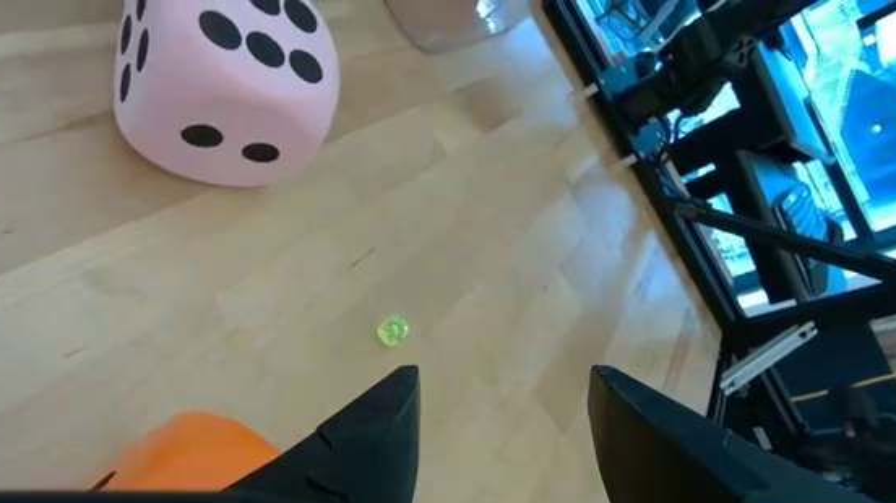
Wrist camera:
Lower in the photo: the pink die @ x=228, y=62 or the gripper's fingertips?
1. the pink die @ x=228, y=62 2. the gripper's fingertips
2. the gripper's fingertips
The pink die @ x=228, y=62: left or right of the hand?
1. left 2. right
1. left
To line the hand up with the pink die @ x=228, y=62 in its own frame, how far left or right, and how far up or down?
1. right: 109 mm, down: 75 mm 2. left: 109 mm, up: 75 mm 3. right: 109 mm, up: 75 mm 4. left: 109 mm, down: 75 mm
2. left: 109 mm, up: 75 mm
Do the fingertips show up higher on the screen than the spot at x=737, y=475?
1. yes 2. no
1. yes
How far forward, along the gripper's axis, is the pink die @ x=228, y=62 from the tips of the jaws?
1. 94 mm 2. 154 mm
2. 154 mm
